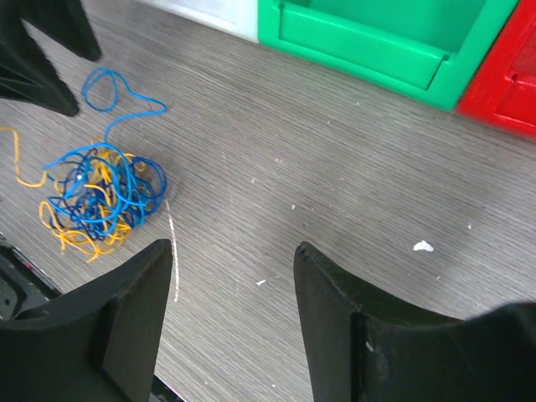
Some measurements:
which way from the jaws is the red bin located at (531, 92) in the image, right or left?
right
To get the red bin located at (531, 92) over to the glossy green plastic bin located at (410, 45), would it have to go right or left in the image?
left
